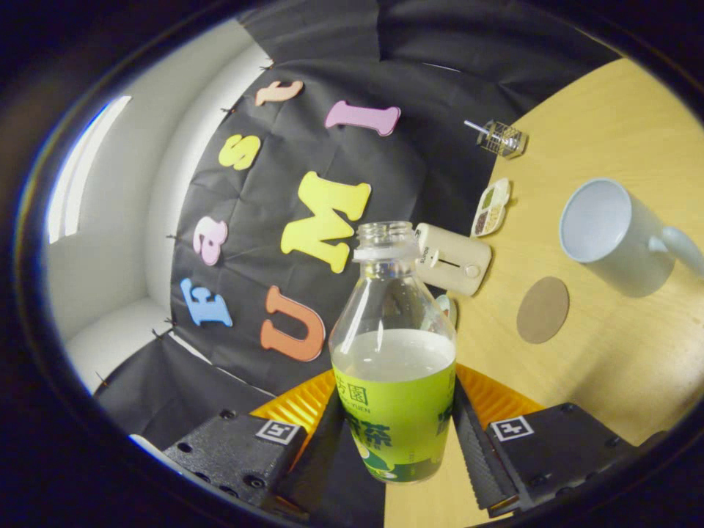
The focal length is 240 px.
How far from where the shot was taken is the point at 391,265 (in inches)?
3.88

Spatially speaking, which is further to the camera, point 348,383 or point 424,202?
point 424,202

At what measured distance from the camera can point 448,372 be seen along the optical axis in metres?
0.087

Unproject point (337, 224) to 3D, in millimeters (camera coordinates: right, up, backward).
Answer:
(-53, 158, -814)

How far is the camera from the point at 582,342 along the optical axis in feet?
0.465

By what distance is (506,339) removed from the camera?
295 millimetres

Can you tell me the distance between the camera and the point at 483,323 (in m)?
0.384

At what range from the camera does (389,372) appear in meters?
0.084

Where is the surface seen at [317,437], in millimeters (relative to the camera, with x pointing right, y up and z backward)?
(-18, -76, -66)

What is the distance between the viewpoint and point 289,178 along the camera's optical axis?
2.809ft

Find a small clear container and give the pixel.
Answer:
(501,138)

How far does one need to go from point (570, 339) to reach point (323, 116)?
1.071 metres

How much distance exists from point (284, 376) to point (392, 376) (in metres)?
1.046

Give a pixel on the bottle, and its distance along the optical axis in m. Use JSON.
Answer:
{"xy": [393, 367], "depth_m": 0.085}

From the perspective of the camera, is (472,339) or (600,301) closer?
(600,301)

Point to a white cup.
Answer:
(613, 234)

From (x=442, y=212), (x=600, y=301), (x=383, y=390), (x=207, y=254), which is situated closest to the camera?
(x=383, y=390)

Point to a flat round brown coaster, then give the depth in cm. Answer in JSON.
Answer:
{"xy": [542, 310], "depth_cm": 23.9}

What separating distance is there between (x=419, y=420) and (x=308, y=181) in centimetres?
88.9

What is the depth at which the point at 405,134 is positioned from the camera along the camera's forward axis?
0.695 metres

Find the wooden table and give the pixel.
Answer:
(628, 367)

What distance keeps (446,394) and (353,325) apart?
0.058 meters

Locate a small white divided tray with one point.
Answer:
(490, 207)
